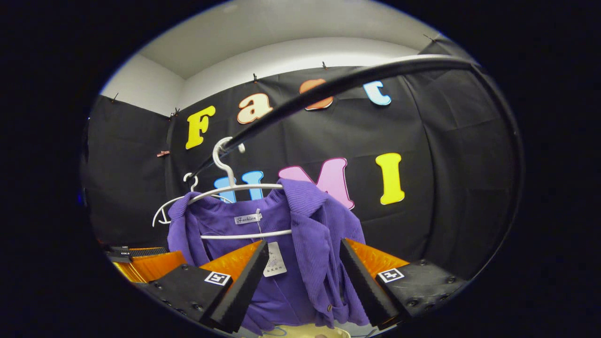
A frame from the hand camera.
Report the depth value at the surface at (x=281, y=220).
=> 23.3 centimetres
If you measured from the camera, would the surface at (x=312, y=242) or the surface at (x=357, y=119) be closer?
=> The surface at (x=312, y=242)
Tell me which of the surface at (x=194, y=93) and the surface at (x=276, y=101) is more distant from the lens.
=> The surface at (x=194, y=93)
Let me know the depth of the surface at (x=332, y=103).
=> 72.5 centimetres
